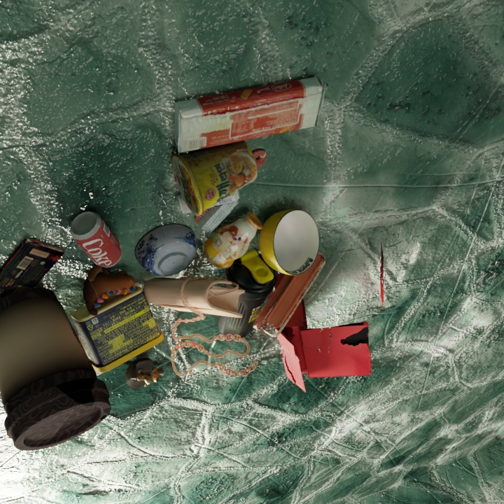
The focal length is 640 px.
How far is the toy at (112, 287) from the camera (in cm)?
110.0
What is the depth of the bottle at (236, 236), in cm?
112.2
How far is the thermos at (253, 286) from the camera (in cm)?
123.6
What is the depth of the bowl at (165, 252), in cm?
111.8
